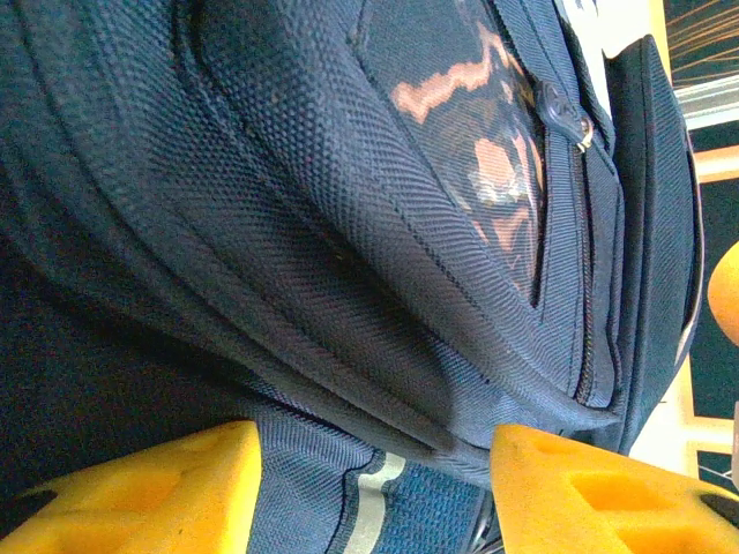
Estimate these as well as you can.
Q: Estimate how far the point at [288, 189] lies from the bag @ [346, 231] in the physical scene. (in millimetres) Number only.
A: 13
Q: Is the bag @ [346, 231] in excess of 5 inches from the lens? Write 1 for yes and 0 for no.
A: 0
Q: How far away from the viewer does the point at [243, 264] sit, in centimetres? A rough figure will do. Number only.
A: 7
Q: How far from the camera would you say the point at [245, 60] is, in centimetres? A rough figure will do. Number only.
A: 7
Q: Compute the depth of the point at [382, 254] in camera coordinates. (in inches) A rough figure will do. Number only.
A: 3
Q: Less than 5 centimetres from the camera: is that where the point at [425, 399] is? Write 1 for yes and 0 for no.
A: 0
